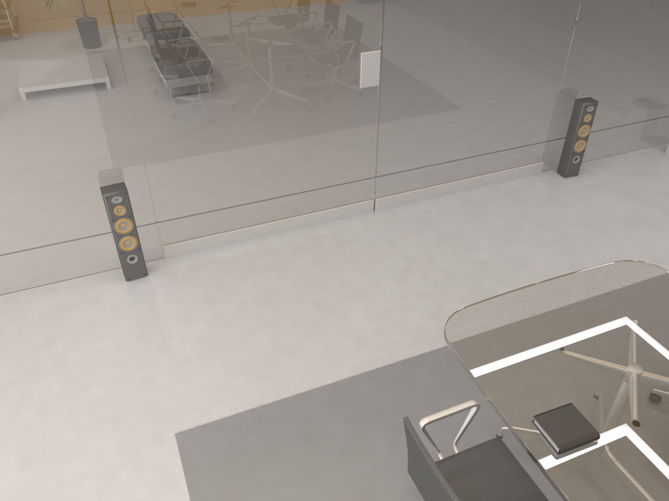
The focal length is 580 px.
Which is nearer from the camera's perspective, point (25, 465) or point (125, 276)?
point (25, 465)

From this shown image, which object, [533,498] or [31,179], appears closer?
[533,498]

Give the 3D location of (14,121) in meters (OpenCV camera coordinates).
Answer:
(-1.86, -0.76, 3.38)

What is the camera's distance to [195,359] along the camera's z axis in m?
3.46

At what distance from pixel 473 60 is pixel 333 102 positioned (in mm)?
1159

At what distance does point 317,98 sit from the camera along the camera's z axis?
4041mm

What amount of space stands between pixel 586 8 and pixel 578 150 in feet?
3.86

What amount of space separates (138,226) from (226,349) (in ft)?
3.87

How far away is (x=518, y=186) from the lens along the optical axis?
513cm

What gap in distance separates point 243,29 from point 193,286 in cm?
173

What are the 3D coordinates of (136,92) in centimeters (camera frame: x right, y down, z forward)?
(-121, -97, 355)

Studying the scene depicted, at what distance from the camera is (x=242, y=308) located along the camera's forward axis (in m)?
3.83

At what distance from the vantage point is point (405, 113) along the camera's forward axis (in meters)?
4.40

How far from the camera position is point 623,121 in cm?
541

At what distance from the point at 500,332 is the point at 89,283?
285cm

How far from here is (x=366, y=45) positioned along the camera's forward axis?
3968mm

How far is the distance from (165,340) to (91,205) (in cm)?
105

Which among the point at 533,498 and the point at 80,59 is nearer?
the point at 533,498

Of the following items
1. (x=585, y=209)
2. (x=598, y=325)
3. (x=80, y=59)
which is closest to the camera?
(x=598, y=325)

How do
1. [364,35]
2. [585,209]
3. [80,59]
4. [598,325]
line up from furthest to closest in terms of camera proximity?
[585,209] → [364,35] → [80,59] → [598,325]

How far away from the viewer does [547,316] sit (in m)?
2.71

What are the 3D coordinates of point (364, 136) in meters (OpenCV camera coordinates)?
(0.22, -0.86, 4.37)

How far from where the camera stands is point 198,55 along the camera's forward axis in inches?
140
